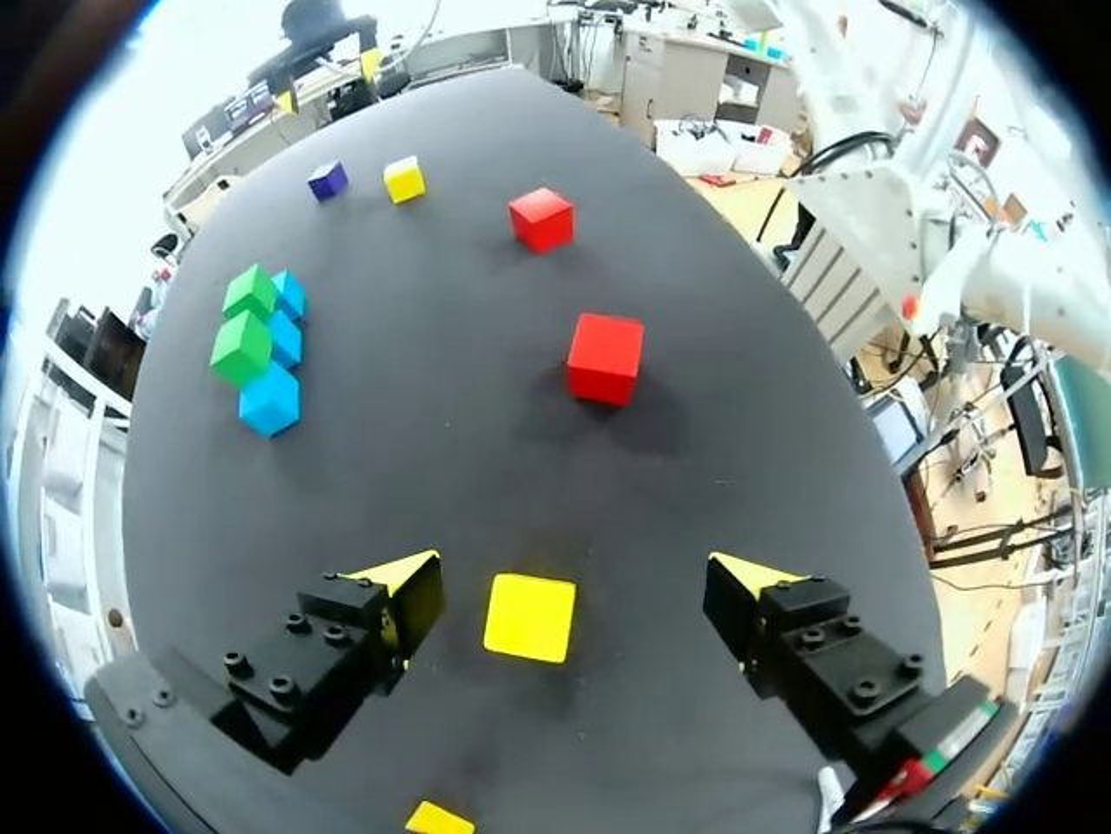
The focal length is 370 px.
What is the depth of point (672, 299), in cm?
21.0
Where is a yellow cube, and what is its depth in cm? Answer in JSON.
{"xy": [530, 607], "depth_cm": 12.2}
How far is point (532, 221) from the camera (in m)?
0.197
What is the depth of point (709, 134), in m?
1.305
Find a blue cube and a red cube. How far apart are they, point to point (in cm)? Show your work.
Blue cube: pixel (268, 400), depth ~ 15.4 cm
Red cube: pixel (603, 364), depth ~ 15.8 cm
Offset across the image ~ 18.7 cm
Depth offset = 15.8 - 15.4 = 0.4 cm
Distance = sqrt(offset across the image**2 + depth offset**2) = sqrt(18.7**2 + 0.4**2) = 18.7 cm
